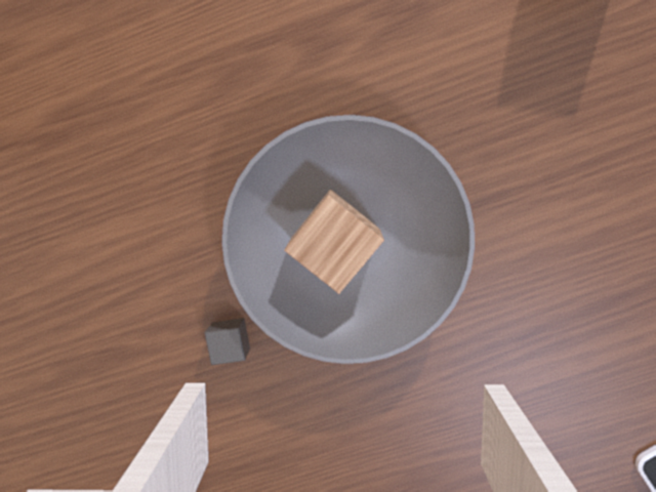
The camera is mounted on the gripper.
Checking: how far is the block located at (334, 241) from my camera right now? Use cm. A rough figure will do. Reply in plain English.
Along the camera's viewing axis, the block located at (334, 241) is 37 centimetres out.
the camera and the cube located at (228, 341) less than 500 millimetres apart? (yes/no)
yes
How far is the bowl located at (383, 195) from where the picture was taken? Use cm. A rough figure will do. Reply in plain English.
Measured from the camera, the bowl located at (383, 195) is 41 centimetres away.
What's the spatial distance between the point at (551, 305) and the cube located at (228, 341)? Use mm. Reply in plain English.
The distance of the point at (551, 305) from the cube located at (228, 341) is about 245 millimetres.
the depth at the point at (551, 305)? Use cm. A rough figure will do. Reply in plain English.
The estimated depth of the point at (551, 305) from the camera is 43 centimetres.
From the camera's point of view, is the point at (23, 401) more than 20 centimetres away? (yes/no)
yes
